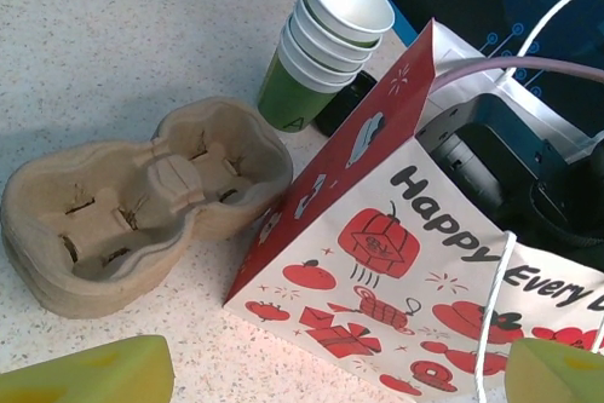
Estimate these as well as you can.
Prompt: In which lateral direction, left or right, does the red-and-white paper bag @ <429, 262> sit relative to the gripper?
Response: right

Prompt: What's the remaining forward stroke to the red-and-white paper bag @ <429, 262>? Answer in cm. Roughly is fine.
Response: 16

